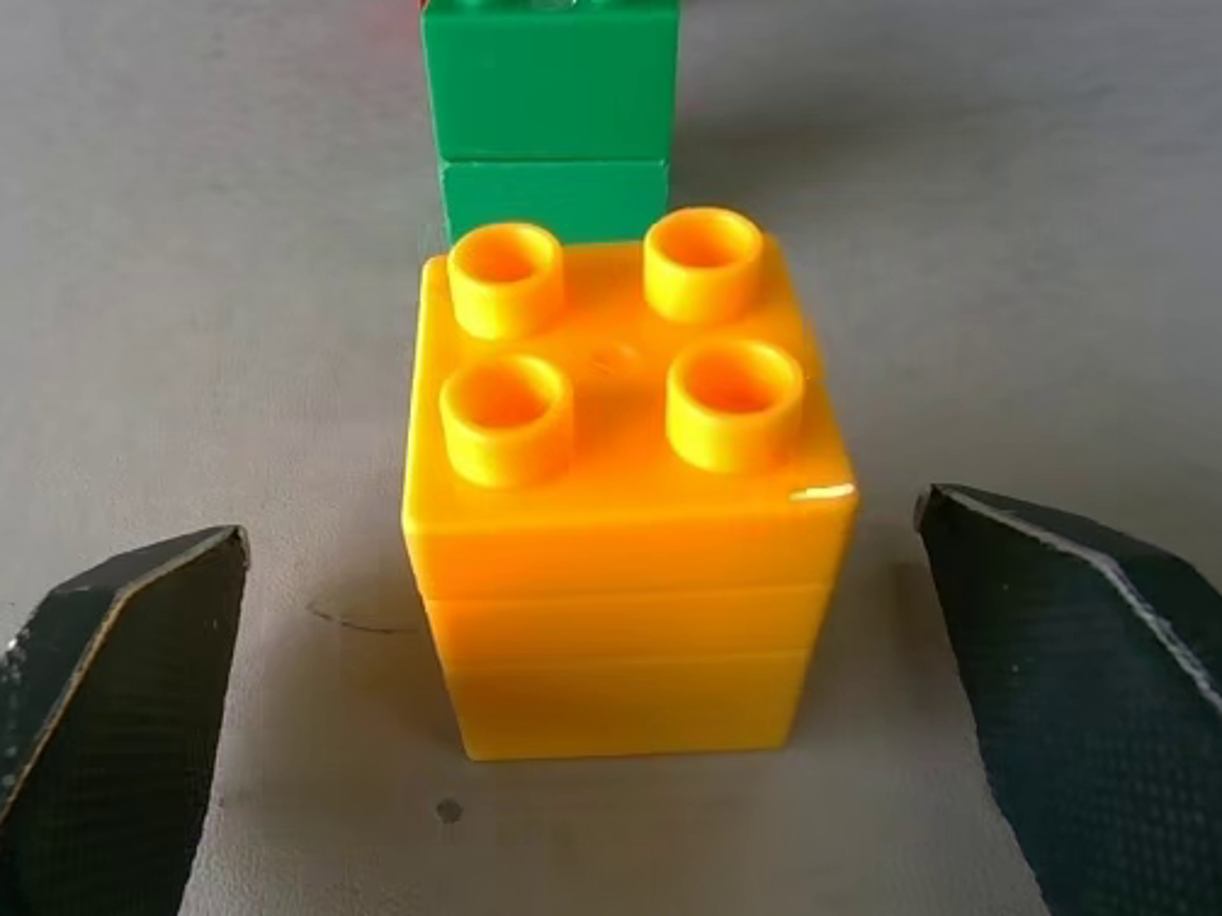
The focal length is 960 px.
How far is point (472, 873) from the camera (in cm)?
8.8
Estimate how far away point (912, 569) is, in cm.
10.3
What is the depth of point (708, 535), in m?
0.072
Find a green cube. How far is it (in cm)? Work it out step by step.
Position in the image: (552, 40)
Opposite edges: (423, 41), (676, 38)
Apparent span = √((676 − 423)² + (41 − 38)²) = 253 px
Physical span ≈ 3.1 cm
Depth = focal length × physical span ÷ apparent span = 960 × 3.1 ÷ 253 = 11.8 cm
